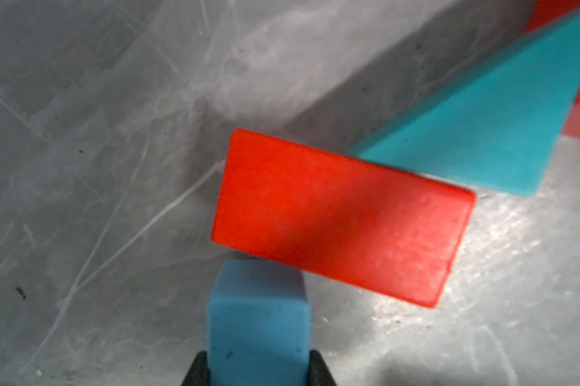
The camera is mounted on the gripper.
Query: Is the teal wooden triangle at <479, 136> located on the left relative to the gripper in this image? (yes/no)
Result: No.
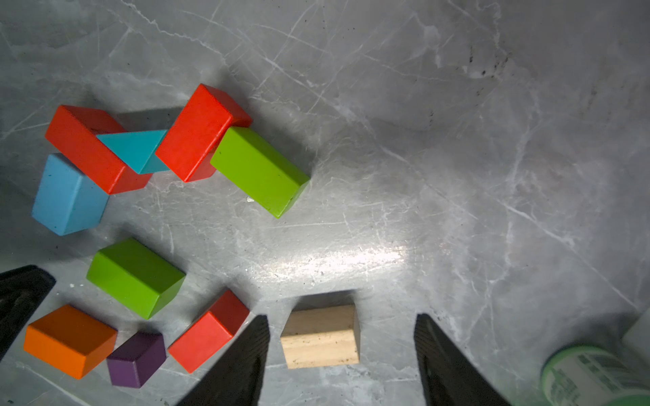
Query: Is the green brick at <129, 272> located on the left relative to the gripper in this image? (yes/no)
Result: Yes.
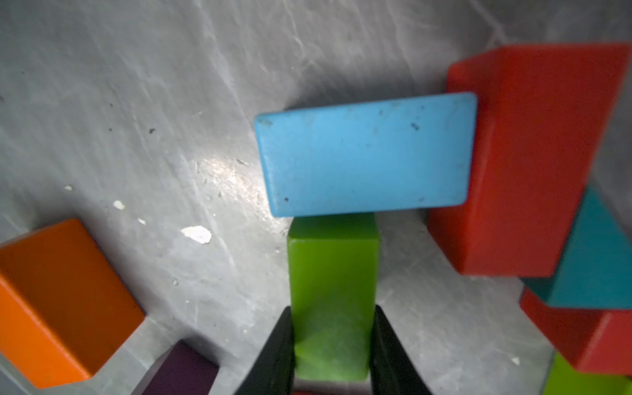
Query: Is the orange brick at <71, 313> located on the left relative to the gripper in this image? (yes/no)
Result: Yes.
